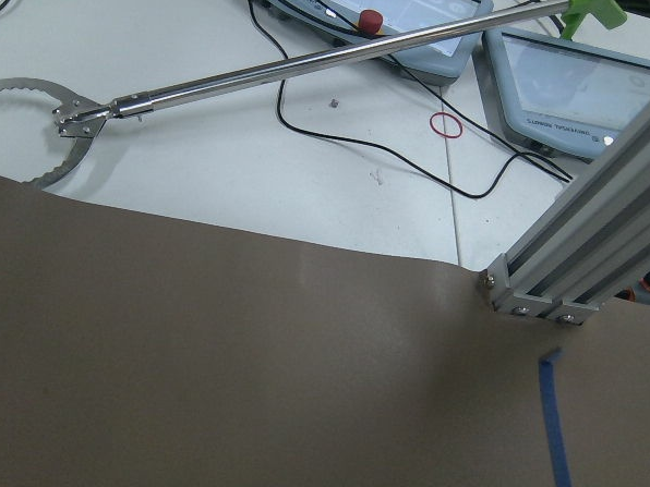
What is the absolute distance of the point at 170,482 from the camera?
0.238m

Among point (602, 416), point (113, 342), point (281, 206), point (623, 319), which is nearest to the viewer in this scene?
point (113, 342)

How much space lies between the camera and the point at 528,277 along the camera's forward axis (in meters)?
0.308

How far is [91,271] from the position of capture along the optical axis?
0.287m

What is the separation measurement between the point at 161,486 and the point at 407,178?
387 mm

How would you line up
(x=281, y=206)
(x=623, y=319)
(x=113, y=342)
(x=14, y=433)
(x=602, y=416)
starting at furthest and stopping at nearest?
(x=281, y=206) > (x=623, y=319) > (x=602, y=416) > (x=113, y=342) > (x=14, y=433)

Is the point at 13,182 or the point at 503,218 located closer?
the point at 13,182

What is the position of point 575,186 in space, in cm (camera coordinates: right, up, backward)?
(13.6, 3.1, -27.7)

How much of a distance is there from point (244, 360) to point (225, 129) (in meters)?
0.300

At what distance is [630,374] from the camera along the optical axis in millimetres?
336

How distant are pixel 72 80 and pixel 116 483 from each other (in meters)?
0.411

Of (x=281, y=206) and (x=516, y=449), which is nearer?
(x=516, y=449)

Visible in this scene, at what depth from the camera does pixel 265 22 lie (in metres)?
0.623

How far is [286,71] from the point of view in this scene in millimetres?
523

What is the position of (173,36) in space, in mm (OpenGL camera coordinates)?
(-170, 233, -570)

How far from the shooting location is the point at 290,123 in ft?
1.770

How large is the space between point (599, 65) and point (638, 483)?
59.6 cm

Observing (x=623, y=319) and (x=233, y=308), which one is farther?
(x=623, y=319)

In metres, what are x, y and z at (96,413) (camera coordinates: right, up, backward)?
(-0.112, -0.083, -0.247)

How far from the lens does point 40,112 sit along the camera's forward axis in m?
0.465

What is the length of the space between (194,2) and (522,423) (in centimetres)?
57.6

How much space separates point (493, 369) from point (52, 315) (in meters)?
0.255

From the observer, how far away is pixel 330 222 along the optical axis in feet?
1.568
